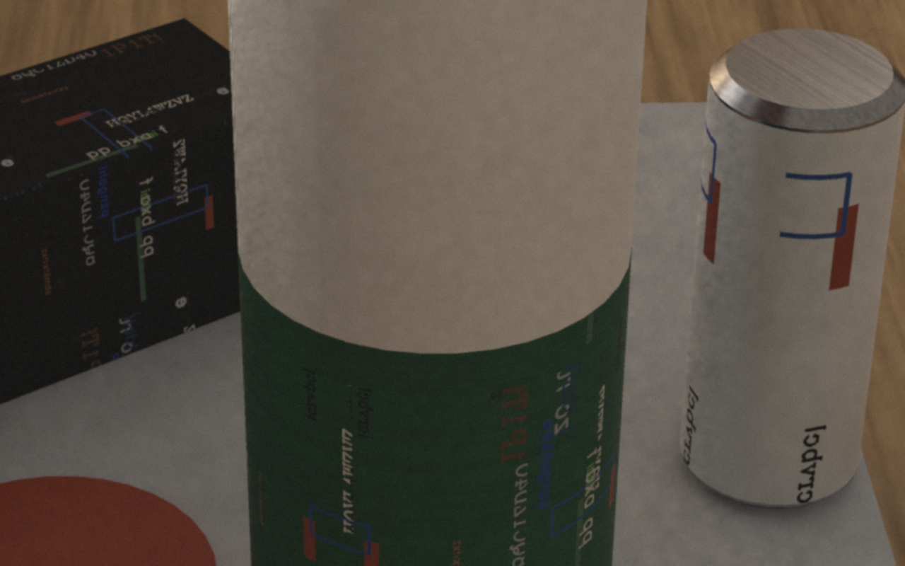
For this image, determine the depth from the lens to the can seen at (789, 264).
about 67.6 cm
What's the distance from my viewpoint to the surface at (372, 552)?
about 55.5 cm
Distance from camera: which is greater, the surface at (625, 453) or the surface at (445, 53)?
the surface at (625, 453)
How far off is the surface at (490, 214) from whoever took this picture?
about 50.5 cm
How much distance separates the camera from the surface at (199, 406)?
about 76.6 cm
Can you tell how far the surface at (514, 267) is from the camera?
about 51.5 cm
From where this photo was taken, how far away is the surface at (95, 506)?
about 71.8 cm
